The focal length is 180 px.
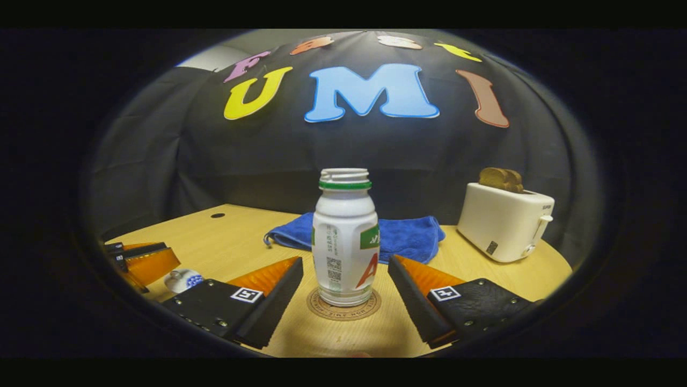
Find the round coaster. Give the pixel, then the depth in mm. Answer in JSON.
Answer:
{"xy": [343, 312], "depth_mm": 161}

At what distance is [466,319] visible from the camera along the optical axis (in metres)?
0.046

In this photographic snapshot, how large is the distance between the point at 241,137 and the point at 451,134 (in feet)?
2.200

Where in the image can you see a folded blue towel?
(408,234)

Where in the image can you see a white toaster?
(505, 221)

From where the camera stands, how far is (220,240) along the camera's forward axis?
1.159ft

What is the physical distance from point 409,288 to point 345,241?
0.200 ft

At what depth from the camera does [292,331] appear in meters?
0.131

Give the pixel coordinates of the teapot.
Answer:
[184, 281]

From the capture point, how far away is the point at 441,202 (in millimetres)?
414

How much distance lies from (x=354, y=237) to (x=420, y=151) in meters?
0.370

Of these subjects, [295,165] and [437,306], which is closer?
[437,306]

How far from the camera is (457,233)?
0.351 metres

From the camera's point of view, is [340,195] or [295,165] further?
[295,165]

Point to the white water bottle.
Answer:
(343, 242)

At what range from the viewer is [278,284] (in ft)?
0.312

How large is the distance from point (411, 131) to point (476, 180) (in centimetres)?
22.7

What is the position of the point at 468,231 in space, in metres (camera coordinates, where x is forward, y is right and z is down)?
(0.296, 0.268, 0.049)

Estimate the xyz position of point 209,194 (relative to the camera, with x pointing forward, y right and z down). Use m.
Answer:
(0.641, -0.603, -0.085)

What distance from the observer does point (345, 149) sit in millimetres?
438

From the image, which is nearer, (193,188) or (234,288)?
(234,288)

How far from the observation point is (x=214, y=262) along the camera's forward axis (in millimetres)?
261
